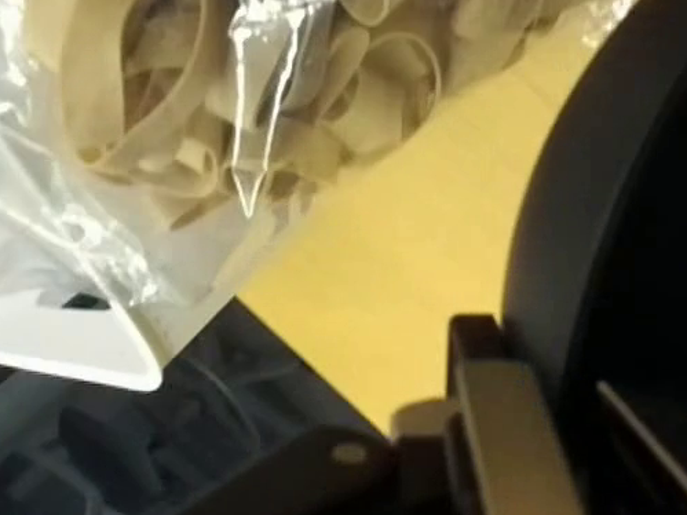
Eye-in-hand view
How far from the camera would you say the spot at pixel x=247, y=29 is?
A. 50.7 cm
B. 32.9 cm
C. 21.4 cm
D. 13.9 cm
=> C
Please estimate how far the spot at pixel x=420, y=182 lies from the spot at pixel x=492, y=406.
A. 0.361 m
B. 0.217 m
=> A
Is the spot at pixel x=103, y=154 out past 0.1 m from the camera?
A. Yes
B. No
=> A
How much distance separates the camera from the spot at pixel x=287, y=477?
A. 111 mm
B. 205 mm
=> A
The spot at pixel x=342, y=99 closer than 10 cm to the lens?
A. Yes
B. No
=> B
